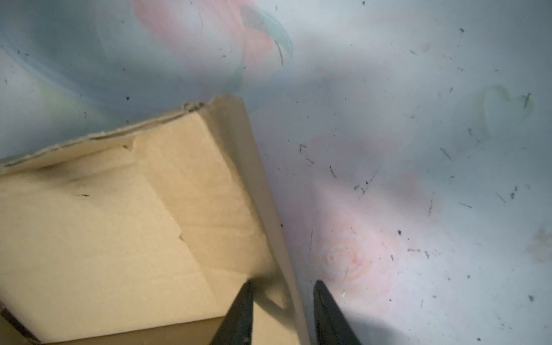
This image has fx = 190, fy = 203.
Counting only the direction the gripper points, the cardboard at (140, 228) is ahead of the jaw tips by 2.9 in.
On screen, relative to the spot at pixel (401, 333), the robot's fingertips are higher.
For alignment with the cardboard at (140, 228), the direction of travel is left.
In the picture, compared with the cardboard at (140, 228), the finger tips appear lower.
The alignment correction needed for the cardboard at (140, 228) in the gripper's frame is 4.8 in left and 0.9 in down.
